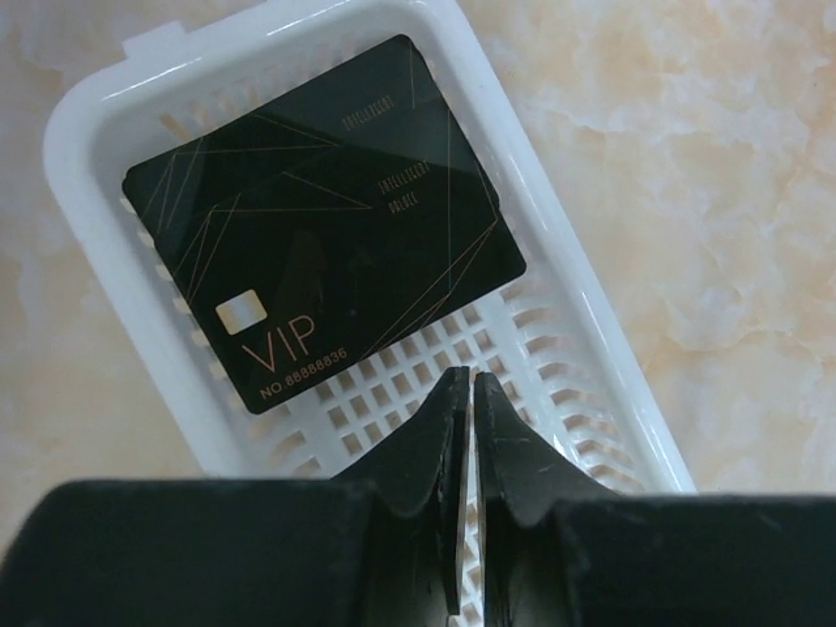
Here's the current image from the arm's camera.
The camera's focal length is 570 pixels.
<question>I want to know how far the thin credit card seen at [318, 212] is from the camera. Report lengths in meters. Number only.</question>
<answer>0.151</answer>
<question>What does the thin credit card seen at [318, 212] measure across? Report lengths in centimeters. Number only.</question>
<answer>8.6</answer>
